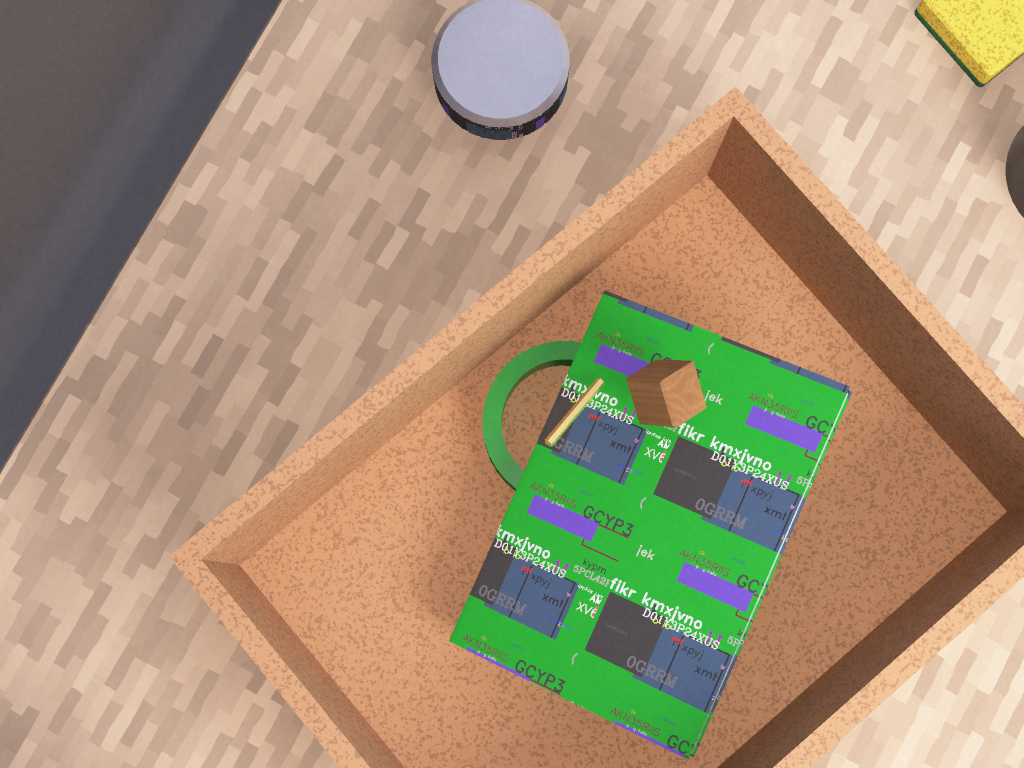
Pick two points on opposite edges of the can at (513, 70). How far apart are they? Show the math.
Physical span: about 8.3 cm
Endpoints: (432, 70), (568, 70)
Apparent span = 568 - 432 = 136 px
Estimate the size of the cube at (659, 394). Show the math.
Physical span: about 3.7 cm
Endpoints: (633, 402), (699, 383)
Apparent span = sqrt((699 - 633)^2 + (402 - 383)^2) = 69 px
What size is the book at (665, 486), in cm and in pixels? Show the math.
Physical span: about 22.2 cm
Endpoints: (570, 701), (730, 340)
Apparent span = sqrt((730 - 570)^2 + (701 - 340)^2) = 395 px
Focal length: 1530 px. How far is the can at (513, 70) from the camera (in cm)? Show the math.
Distance = focal length * physical span / apparent span = 1530 * 8.3 / 136 = 93.4 cm
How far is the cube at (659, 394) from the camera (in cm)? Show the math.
Distance = focal length * physical span / apparent span = 1530 * 3.7 / 69 = 82.0 cm
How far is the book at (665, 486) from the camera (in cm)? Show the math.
Distance = focal length * physical span / apparent span = 1530 * 22.2 / 395 = 86.0 cm
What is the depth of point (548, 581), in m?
0.877
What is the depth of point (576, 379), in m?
0.893
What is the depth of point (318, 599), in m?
0.924
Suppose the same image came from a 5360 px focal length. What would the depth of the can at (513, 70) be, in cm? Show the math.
Distance = focal length * physical span / apparent span = 5360 * 8.3 / 136 = 327.1 cm
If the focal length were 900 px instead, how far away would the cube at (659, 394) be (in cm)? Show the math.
Distance = focal length * physical span / apparent span = 900 * 3.7 / 69 = 48.3 cm
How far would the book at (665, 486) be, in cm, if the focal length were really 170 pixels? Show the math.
Distance = focal length * physical span / apparent span = 170 * 22.2 / 395 = 9.6 cm
